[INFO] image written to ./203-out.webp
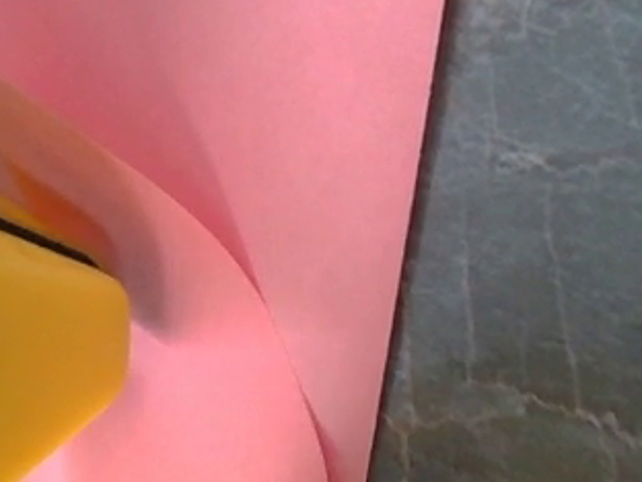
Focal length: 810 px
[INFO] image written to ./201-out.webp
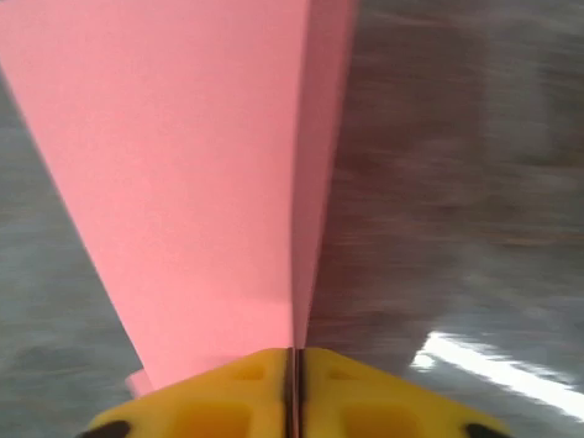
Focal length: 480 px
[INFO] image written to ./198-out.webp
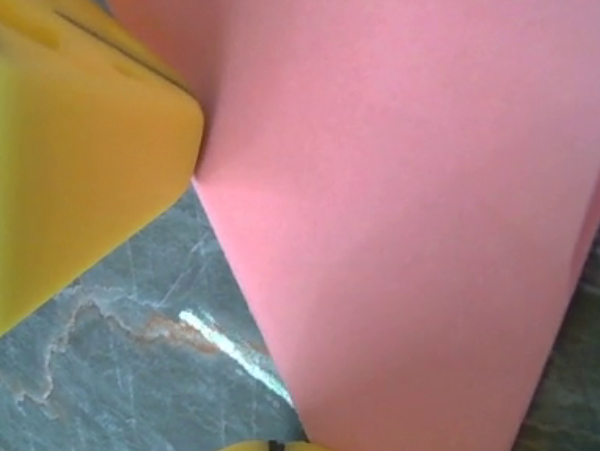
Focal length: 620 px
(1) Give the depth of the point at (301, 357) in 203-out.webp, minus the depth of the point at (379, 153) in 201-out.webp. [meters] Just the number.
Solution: -0.03
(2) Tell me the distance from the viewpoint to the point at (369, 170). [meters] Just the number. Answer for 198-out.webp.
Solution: 0.07
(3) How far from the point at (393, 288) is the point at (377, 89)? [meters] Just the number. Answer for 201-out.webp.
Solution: 0.05
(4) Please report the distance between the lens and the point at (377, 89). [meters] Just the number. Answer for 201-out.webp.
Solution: 0.12
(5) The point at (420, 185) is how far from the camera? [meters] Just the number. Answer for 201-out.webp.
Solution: 0.12
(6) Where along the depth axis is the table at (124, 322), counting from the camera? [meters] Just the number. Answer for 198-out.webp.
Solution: 0.12
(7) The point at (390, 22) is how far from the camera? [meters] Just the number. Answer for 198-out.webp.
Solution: 0.07
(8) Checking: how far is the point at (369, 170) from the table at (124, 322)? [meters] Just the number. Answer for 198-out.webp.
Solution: 0.07
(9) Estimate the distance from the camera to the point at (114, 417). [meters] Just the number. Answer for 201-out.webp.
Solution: 0.07
